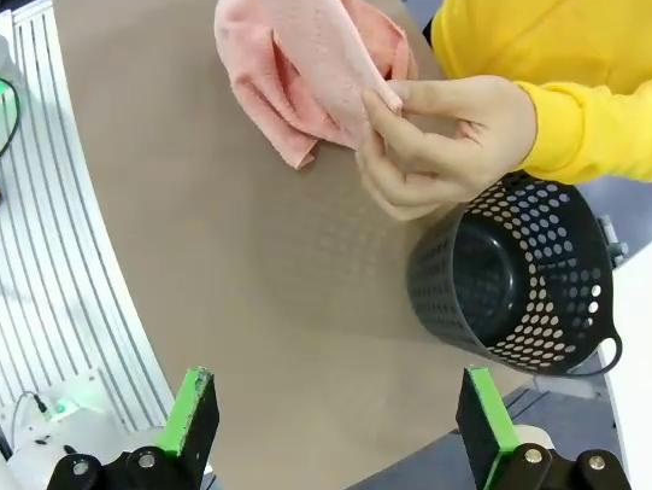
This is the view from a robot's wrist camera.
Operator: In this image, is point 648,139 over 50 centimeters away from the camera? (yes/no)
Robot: No.
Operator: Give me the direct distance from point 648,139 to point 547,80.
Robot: 25.8 centimeters.
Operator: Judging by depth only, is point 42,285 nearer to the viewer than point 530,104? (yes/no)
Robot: No.
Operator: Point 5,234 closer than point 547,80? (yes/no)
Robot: No.
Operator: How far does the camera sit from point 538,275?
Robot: 60.7 centimeters.
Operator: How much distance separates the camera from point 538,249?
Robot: 59.8 centimeters.
